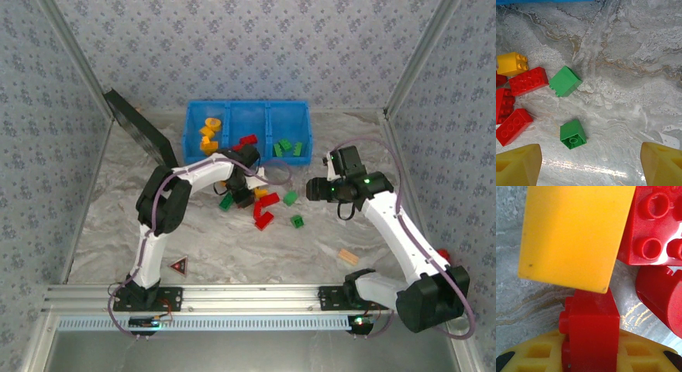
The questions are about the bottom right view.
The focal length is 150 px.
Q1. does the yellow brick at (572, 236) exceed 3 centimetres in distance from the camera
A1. yes

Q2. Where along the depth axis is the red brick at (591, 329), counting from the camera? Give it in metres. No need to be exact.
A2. 0.06 metres

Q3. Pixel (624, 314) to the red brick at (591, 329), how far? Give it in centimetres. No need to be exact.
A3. 4 centimetres

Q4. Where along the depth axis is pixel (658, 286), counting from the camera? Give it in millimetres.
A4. 68 millimetres

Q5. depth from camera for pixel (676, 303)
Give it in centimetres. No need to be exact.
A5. 6 centimetres

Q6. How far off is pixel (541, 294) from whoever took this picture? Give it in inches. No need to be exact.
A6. 3 inches

